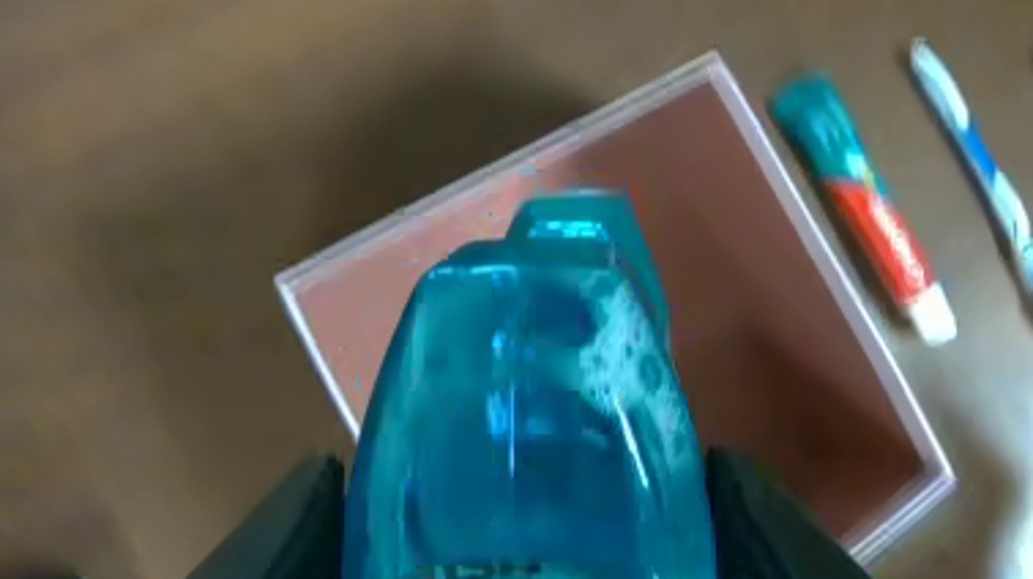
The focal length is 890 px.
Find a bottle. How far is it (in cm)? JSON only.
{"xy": [526, 533], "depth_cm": 7.5}
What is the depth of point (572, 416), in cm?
8.1
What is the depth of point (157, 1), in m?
0.404
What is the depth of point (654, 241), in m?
0.435
